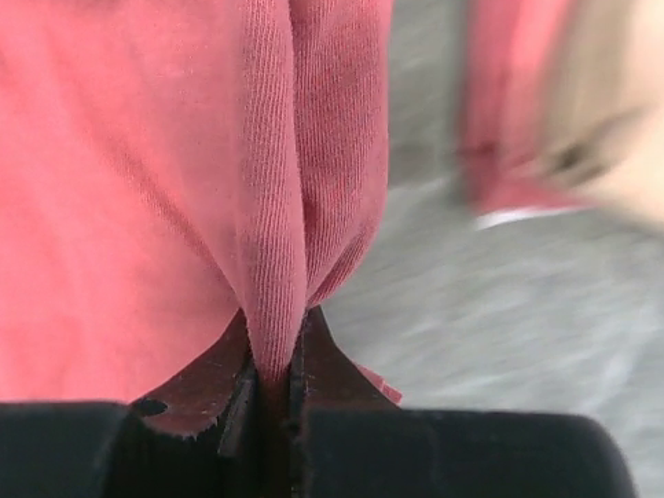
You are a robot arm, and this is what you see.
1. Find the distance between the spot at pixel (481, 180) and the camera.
9.9 inches
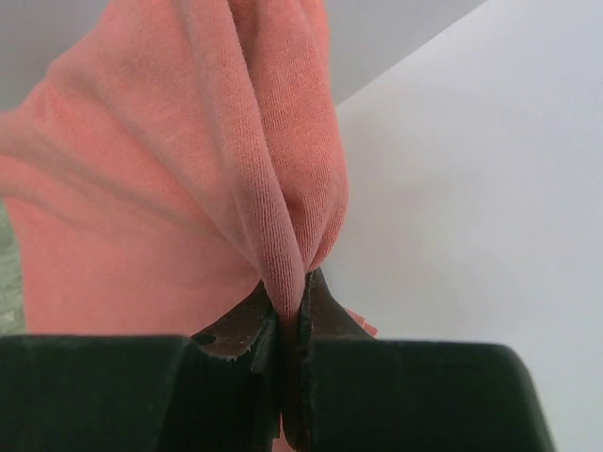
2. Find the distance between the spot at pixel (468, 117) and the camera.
13.7 inches
